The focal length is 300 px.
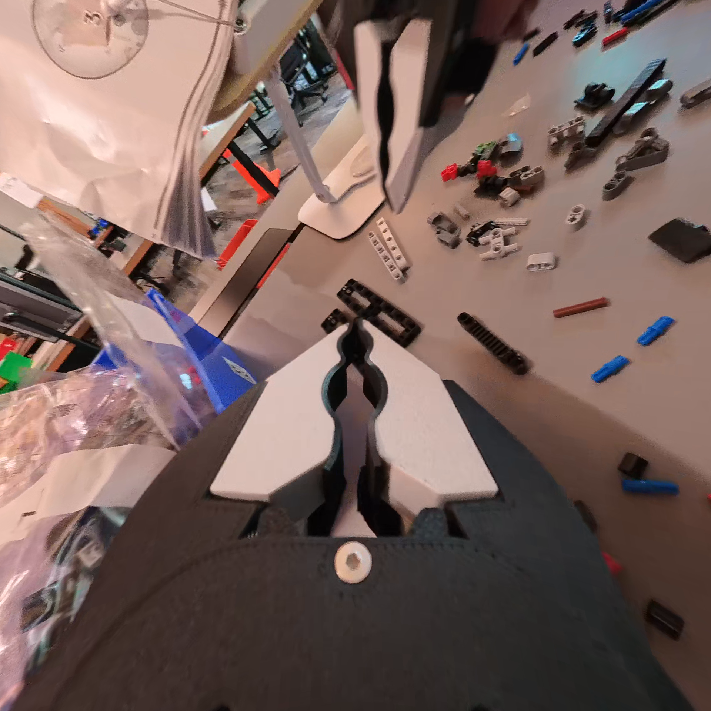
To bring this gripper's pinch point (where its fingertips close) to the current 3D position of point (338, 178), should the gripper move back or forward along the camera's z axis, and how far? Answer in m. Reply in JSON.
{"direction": "forward", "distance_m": 0.268}

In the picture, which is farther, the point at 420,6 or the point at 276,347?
the point at 276,347

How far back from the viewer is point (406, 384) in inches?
3.68

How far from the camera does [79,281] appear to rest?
15.3 cm

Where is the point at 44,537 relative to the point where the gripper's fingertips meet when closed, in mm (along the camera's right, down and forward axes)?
(-169, 114, 10)

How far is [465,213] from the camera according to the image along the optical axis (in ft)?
0.81

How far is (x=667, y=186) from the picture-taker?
17.0 cm

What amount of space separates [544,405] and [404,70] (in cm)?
19.2

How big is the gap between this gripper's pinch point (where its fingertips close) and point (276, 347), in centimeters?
19.2

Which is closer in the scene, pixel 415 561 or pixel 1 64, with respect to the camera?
pixel 415 561

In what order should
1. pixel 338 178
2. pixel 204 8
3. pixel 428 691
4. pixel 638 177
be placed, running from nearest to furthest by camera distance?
pixel 428 691 < pixel 638 177 < pixel 204 8 < pixel 338 178

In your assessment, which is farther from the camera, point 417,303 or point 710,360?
point 417,303

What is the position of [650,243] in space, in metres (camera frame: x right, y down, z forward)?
(0.160, -0.061, 0.162)

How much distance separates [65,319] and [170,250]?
12.342 feet

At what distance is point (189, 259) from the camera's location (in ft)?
12.25

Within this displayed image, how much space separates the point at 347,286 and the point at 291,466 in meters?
0.24

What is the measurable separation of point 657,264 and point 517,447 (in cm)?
16.0

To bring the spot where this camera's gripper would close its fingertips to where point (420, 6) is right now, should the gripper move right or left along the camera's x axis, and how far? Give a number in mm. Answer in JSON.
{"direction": "right", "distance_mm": 30}

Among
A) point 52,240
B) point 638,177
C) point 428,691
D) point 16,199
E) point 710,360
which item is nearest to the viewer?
point 428,691

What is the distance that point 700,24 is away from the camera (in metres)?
0.21

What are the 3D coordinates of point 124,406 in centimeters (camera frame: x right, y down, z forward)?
(-17.6, 3.8, 22.7)

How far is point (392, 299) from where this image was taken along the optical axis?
0.26 m

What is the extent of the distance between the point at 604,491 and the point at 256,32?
0.36m

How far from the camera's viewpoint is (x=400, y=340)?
221mm

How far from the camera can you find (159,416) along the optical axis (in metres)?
0.15

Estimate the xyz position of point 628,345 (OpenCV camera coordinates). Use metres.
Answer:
(0.135, -0.005, 0.147)

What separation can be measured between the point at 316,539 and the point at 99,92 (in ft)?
1.11
